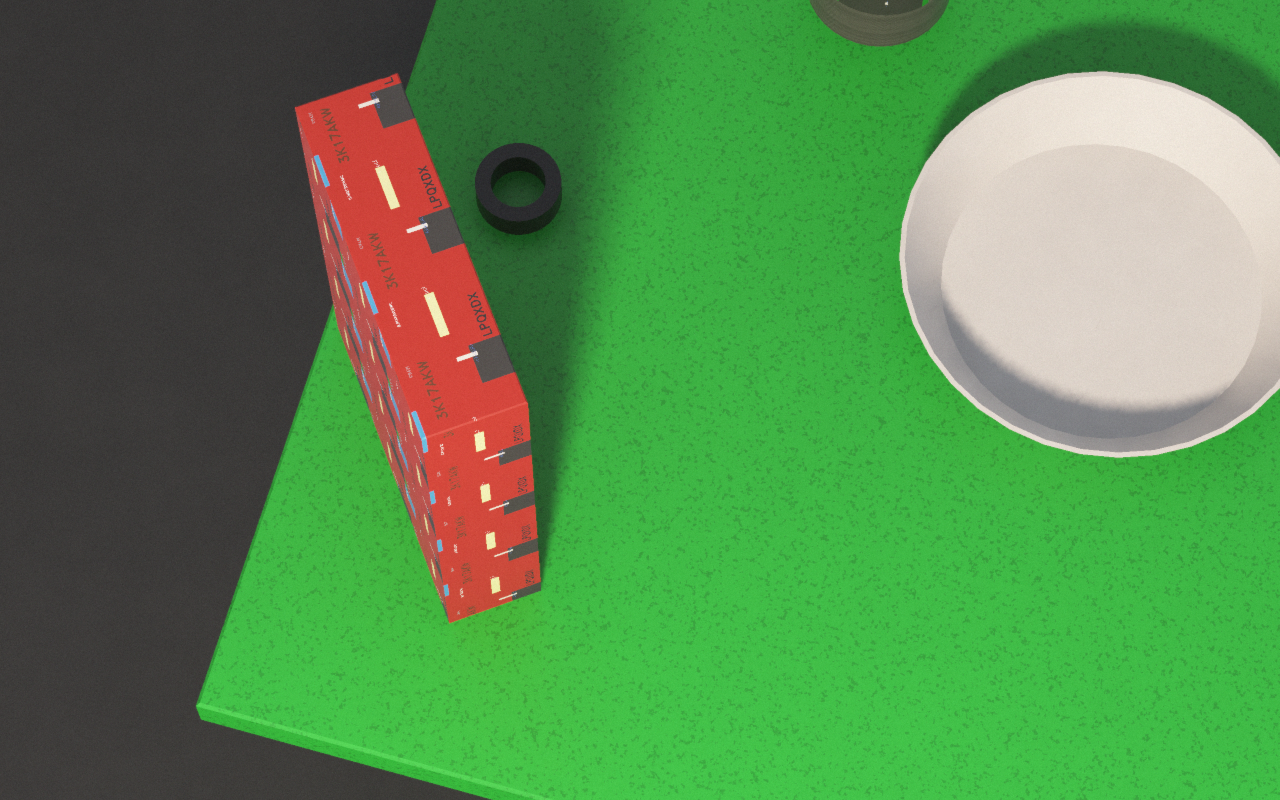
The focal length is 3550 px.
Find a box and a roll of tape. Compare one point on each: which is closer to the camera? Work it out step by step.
Box: at (424, 346), depth ≈ 173.5 cm
Roll of tape: at (514, 162), depth ≈ 207.6 cm
Depths: 173.5 < 207.6
Closer to the camera: box
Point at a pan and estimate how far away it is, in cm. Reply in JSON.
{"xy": [1100, 263], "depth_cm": 206.2}
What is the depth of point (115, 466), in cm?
295.6
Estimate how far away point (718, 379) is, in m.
2.039
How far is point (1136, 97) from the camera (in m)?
2.068
